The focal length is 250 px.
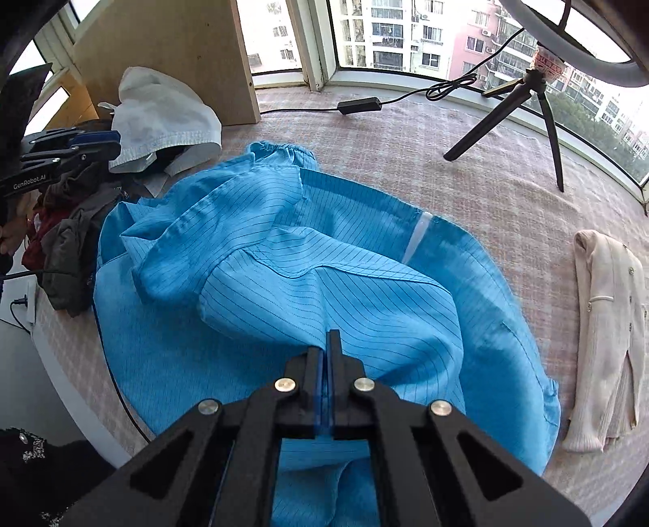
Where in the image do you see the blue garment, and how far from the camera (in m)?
[324,283], 0.149 m

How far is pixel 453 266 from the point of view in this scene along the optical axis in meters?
0.20

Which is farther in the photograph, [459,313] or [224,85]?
[224,85]

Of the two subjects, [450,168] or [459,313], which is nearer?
[459,313]

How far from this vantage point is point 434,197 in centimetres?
26.1

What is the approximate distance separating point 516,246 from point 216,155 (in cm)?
43.8

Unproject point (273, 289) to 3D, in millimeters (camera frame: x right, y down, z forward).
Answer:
(-27, 10, 126)

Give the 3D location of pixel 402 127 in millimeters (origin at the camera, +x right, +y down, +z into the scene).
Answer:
(113, -210, 314)

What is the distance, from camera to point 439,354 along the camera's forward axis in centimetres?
12.2

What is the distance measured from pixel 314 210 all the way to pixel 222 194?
0.11 metres

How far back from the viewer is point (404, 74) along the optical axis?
13.42 inches

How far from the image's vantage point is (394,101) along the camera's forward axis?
338mm

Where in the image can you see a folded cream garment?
(608,324)

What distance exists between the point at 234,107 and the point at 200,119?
0.232 feet

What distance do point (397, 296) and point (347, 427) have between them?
9.9 cm

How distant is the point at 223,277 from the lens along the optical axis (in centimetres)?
12.1

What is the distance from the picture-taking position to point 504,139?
0.940 ft

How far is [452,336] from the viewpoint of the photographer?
13.8 cm

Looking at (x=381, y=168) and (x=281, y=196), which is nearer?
(x=281, y=196)
